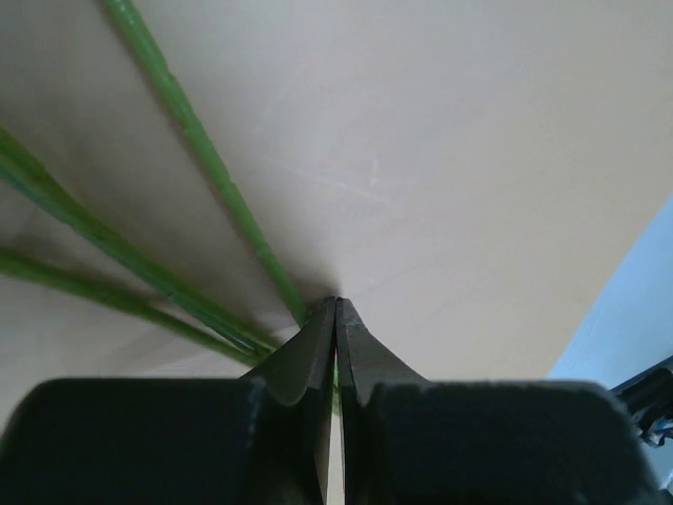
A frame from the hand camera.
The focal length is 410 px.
the depth at the spot at pixel column 433, row 16? Approximately 10.5 centimeters.
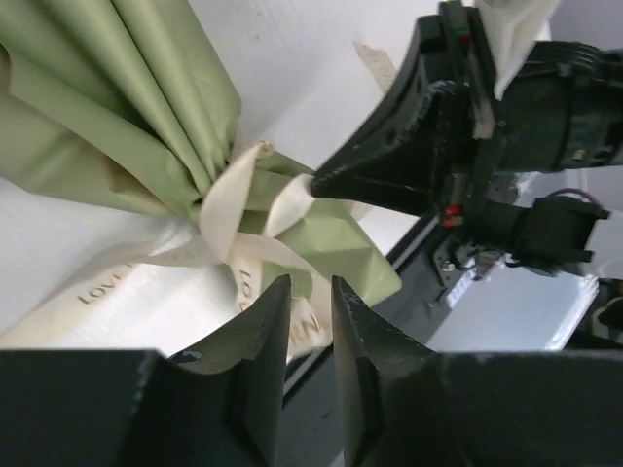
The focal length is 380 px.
the depth at the spot at pixel column 395, row 54? Approximately 37.4 centimeters.
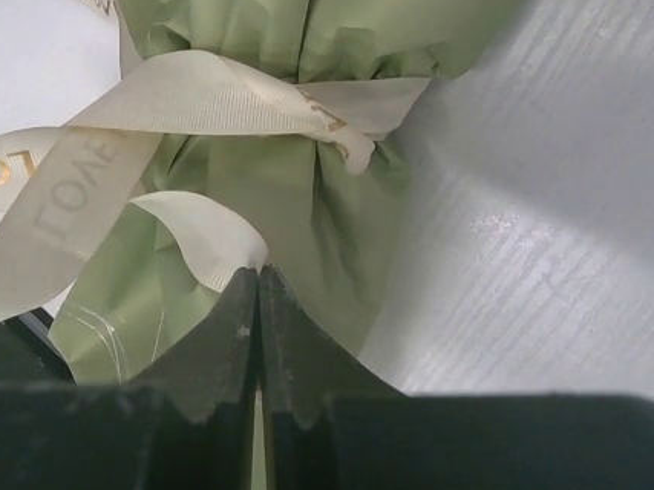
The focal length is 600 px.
the depth at the spot at pixel column 428, row 310? Approximately 21.2 centimeters.
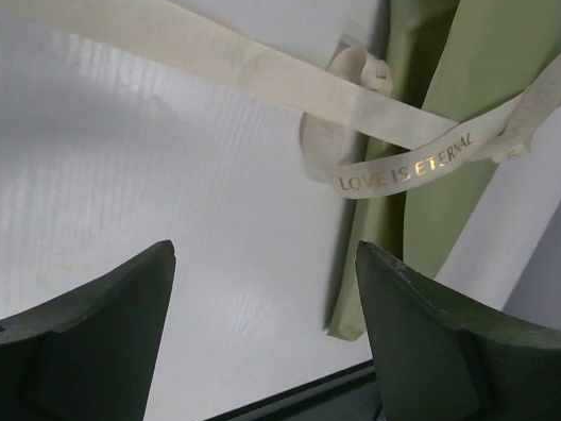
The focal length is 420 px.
the depth at the spot at pixel column 475, row 236? Approximately 51.5 centimeters.
